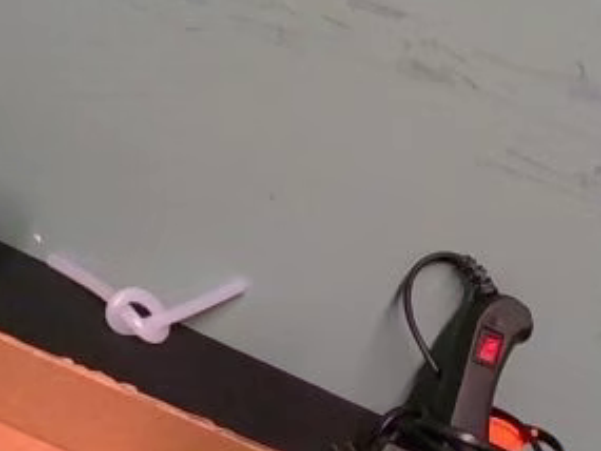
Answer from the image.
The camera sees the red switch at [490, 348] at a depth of 0.328 m.
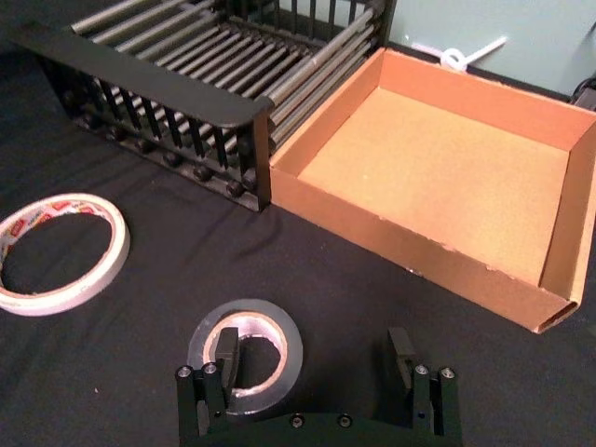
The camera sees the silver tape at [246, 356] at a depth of 0.209 m.
